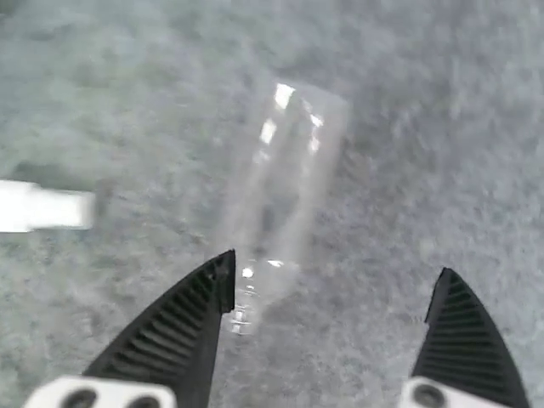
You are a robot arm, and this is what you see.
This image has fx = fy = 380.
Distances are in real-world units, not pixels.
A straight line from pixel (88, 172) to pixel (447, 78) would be 19 cm long.
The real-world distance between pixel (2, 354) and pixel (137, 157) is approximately 12 cm.
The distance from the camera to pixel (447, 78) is 21 cm.
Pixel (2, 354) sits 19 cm from the camera.
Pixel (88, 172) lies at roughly 19 cm from the camera.
